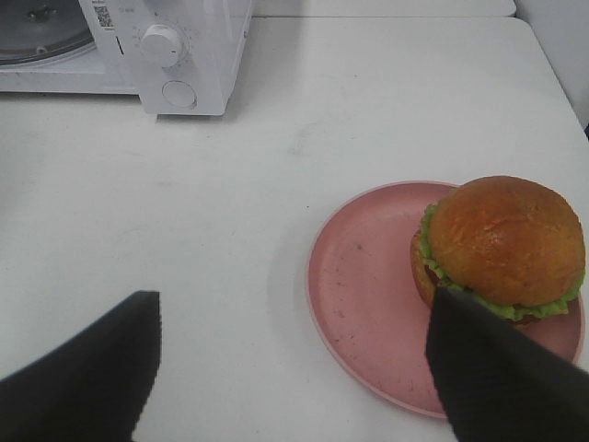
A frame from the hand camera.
depth to the spot at (12, 364) (centimetres)	36.7
camera depth of the spot at (523, 361) (centimetres)	8.3
line length the spot at (268, 412) to the spot at (495, 220) (centimetres)	20.9
